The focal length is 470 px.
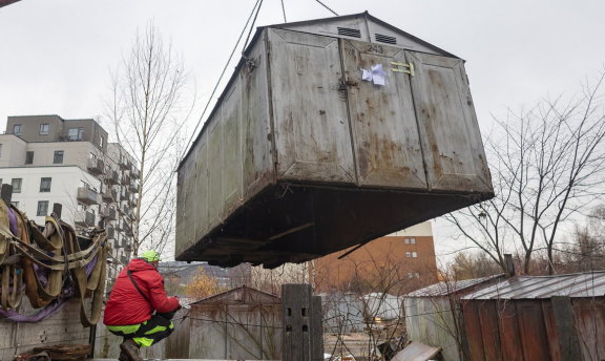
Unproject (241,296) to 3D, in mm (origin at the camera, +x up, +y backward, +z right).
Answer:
(-2975, -12105, -1618)

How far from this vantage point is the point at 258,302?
11283 mm

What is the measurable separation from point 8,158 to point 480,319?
45890 millimetres

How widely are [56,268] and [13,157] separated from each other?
47.9 meters

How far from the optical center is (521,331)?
38.3 feet

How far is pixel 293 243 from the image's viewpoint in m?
7.81

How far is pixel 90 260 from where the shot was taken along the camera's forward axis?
5.20m

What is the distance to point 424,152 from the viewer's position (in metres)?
5.12

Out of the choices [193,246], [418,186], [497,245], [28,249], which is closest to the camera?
[28,249]

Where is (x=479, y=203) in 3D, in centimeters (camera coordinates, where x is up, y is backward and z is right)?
(-25, -568, 200)

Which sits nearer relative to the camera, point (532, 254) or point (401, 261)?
point (401, 261)

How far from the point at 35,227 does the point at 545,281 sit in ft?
40.3

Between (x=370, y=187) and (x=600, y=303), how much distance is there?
7606mm

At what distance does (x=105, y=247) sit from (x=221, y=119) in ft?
7.35

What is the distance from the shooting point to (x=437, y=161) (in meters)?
5.16

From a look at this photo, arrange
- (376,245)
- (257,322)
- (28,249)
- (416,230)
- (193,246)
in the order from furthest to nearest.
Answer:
(416,230), (376,245), (257,322), (193,246), (28,249)

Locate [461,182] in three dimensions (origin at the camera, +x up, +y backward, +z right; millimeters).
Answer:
(-7, -5164, 1647)

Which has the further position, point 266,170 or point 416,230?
point 416,230

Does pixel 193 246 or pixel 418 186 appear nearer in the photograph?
pixel 418 186

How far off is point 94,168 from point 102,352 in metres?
42.0

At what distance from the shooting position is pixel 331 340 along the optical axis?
22554 millimetres

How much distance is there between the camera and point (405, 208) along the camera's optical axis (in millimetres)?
5893

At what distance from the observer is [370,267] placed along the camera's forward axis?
3161cm
